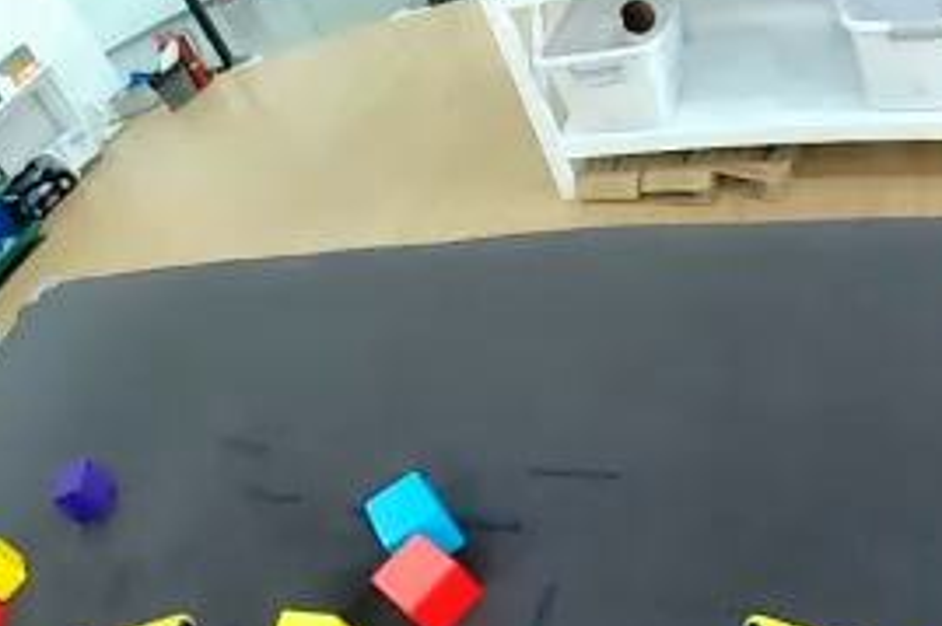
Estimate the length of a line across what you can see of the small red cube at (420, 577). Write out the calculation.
True size: about 3.9 cm
Endpoints: (395, 552), (460, 616)
Size in pixels = sqrt((460 - 395)^2 + (616 - 552)^2) = 91 px
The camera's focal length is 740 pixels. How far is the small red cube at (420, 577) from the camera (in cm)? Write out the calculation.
Depth = focal length * true size / size in pixels = 740 * 3.9 / 91 = 31.7 cm
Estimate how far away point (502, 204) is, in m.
1.90
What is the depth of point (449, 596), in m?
0.30
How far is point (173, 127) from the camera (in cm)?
376.0
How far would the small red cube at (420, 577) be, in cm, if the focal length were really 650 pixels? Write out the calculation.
Depth = focal length * true size / size in pixels = 650 * 3.9 / 91 = 27.9 cm
